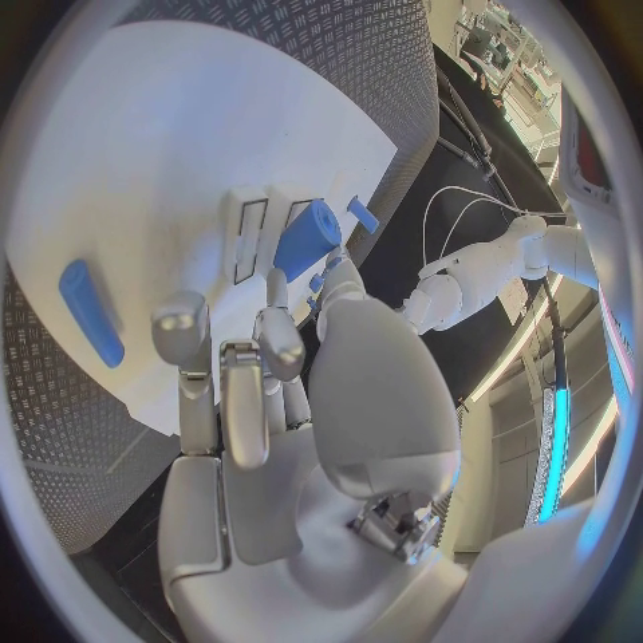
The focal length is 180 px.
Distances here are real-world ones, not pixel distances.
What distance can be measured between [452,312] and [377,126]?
27.5cm

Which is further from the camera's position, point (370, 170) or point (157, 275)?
point (370, 170)

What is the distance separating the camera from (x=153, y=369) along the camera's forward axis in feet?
0.36

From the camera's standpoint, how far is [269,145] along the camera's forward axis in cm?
8.3

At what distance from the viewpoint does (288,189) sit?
110 mm

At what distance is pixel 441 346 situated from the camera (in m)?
0.90

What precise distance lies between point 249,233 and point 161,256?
5.3 centimetres

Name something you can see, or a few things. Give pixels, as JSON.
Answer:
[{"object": "blue rod", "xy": [90, 312]}, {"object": "blue block", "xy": [310, 240]}]

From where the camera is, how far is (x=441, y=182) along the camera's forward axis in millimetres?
491

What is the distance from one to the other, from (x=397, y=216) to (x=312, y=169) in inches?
25.68

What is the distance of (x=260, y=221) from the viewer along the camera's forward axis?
0.10 m

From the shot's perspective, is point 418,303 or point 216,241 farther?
point 418,303

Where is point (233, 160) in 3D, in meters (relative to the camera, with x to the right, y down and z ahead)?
(-0.042, -0.066, 0.073)

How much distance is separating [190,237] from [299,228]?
65 mm

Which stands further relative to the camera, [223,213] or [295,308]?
[295,308]

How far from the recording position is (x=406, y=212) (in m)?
0.61

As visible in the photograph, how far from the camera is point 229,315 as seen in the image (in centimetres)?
16.5

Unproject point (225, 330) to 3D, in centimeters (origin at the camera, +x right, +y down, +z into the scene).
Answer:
(-9.3, 0.8, 17.6)
